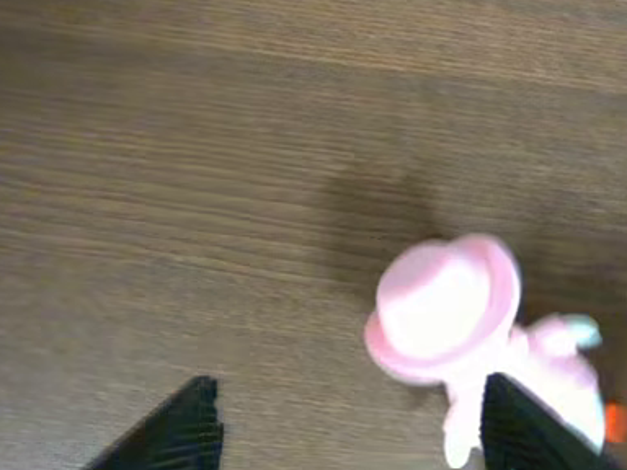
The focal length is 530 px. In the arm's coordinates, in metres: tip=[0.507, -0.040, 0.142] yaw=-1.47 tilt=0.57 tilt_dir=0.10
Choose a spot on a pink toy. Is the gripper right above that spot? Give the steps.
Pink toy: pixel (446, 338)
Spot straight below the gripper: (353, 326)
Offset right in the image ≈ 0.030 m
Offset up in the image ≈ 0.003 m
Image right, in the arm's axes = (cos(yaw), sin(yaw)) = (cos(-1.47), sin(-1.47)) = (0.101, -0.995)
Image up, in the arm's axes = (-sin(yaw), cos(yaw)) = (0.995, 0.101)
Move = offset right · image right + offset up · image up = 0.030 · (0.101, -0.995) + 0.003 · (0.995, 0.101) = (0.006, -0.030) m
Target = tip + move = (0.507, -0.040) + (0.006, -0.030) = (0.513, -0.070) m
Length of the move = √(0.006² + (-0.030)²) = 0.031 m
Lined up (within 0.02 m)? 0.031 ≥ 0.02, so no
